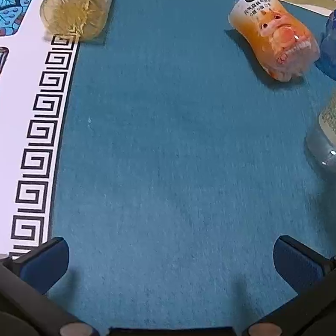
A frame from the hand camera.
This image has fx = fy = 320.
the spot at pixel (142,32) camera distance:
288 mm
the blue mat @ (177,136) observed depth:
243 mm
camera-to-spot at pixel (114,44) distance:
274 mm
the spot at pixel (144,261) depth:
197 mm
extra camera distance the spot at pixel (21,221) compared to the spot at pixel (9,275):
108 mm
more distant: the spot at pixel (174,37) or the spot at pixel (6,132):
The spot at pixel (174,37)
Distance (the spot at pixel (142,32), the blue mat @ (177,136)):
119 mm
